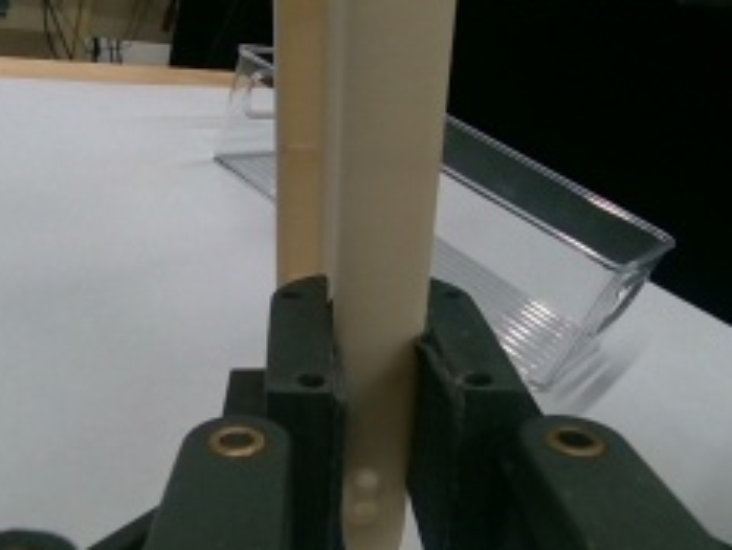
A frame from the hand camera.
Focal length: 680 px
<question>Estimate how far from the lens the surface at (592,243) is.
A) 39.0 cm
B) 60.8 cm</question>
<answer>A</answer>
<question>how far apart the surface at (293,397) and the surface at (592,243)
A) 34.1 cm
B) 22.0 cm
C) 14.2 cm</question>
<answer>A</answer>
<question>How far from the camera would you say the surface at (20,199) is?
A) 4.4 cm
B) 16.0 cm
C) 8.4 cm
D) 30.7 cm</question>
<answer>D</answer>
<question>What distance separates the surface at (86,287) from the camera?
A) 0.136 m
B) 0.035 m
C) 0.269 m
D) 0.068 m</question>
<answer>C</answer>
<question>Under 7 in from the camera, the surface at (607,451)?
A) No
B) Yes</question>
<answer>B</answer>
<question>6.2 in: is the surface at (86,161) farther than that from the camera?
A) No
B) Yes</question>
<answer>B</answer>
